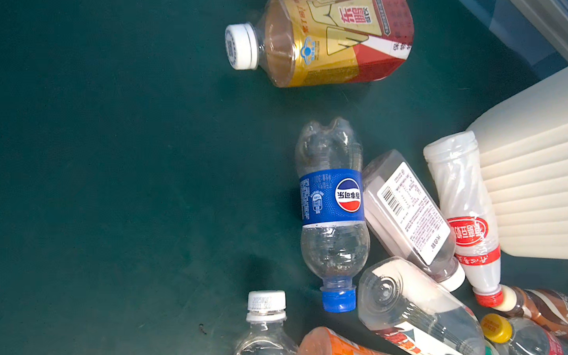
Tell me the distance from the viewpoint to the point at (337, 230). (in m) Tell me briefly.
Depth: 0.214 m.

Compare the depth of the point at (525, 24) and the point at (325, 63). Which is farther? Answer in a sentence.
It would be the point at (525, 24).

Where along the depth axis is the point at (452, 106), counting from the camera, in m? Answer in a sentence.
Its depth is about 0.379 m.

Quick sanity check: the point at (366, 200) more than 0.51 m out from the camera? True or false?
False

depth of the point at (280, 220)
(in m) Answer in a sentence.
It's roughly 0.254 m from the lens.

